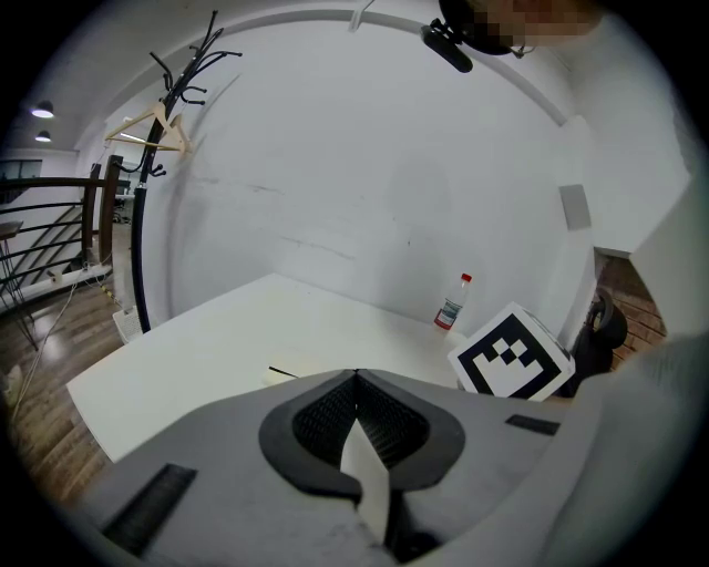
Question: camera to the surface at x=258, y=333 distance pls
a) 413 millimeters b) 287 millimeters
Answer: b

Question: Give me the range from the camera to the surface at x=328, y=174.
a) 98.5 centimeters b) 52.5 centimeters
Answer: b

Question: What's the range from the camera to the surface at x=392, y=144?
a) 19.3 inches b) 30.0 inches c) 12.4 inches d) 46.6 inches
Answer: a

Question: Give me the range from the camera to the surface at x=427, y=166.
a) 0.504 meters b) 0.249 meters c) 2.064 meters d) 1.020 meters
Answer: a

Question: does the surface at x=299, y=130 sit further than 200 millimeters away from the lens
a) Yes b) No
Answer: a

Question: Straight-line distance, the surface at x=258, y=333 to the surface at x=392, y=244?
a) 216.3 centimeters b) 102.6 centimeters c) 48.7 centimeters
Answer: c

